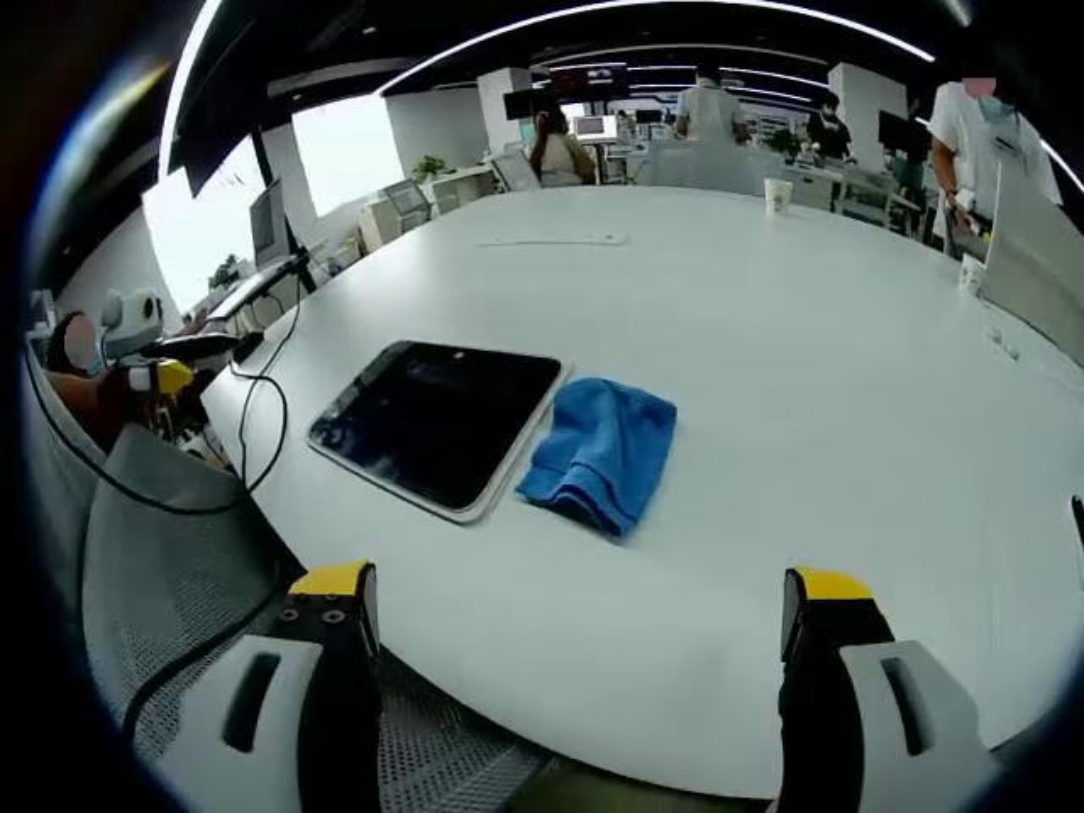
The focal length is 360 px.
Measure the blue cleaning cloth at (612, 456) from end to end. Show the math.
Real size ≈ 7.8 cm
Edge pixels: (550, 431), (660, 476)
Size in the image = sqrt((660 - 550)^2 + (476 - 431)^2) = 119 px
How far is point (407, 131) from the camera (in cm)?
355.6
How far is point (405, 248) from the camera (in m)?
0.80
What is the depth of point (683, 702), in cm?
11.6
